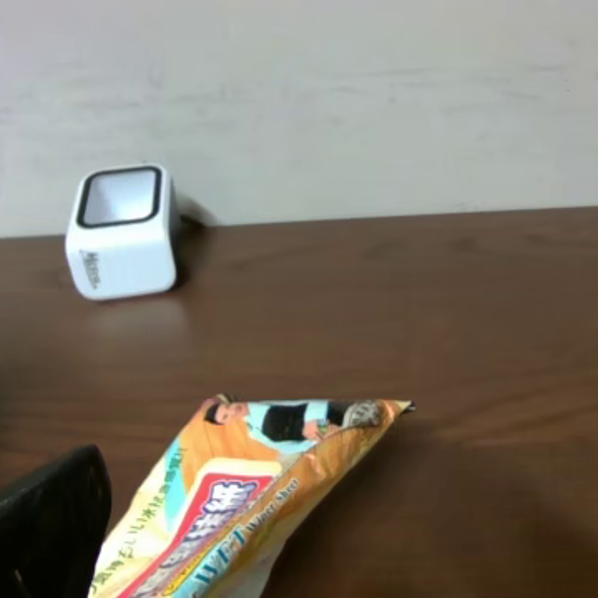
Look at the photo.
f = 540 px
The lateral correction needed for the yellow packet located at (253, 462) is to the left.
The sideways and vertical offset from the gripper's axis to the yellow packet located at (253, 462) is 0.056 m left and 0.103 m down.
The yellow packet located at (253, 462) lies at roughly 0.251 m from the camera.
